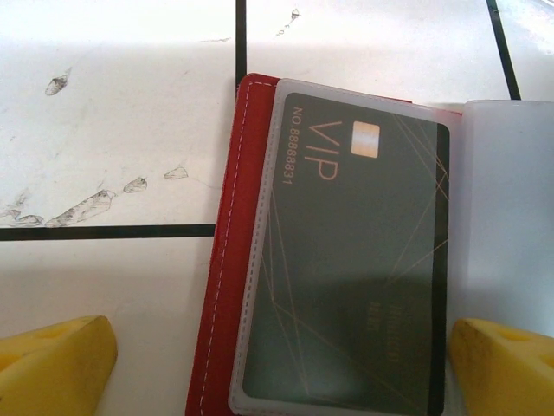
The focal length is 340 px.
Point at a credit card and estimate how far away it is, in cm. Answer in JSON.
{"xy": [343, 334], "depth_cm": 8.9}
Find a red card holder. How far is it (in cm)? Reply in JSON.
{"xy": [214, 357], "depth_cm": 8.7}
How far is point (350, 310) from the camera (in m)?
0.091
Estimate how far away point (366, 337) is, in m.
0.089
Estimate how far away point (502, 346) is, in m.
0.073
